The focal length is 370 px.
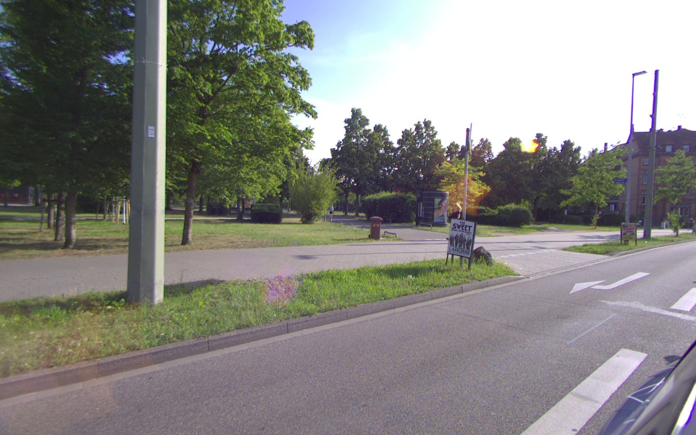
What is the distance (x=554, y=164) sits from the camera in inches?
2120

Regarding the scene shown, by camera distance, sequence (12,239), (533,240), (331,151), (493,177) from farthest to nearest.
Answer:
(493,177), (331,151), (533,240), (12,239)

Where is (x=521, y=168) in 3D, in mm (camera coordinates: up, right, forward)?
(7432, 27637, 58600)

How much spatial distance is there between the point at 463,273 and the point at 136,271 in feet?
21.0

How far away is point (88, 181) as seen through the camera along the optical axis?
916 cm

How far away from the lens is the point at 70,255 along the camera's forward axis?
8.27 m

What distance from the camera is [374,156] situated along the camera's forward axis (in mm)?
46003

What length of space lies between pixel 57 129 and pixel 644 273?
1525 cm

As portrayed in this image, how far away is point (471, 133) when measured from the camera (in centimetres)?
826

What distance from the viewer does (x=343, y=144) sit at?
4785 centimetres

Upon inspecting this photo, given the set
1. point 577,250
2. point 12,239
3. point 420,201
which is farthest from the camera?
point 420,201

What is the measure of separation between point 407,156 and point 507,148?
1482 cm

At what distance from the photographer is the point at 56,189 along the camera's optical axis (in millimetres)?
8733

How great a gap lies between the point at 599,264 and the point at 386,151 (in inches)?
1763

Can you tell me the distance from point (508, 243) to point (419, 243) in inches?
184

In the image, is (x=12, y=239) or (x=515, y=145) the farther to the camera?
(x=515, y=145)

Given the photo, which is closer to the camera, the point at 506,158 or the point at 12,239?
the point at 12,239

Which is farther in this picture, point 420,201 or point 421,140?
point 421,140

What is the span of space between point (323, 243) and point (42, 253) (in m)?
7.53

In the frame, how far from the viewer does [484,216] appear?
131 feet

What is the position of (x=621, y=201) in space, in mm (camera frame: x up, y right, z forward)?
(3291, 57165, 77247)

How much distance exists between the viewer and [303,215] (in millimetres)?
29397

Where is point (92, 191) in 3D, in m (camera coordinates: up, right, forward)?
(0.63, -6.37, 9.07)
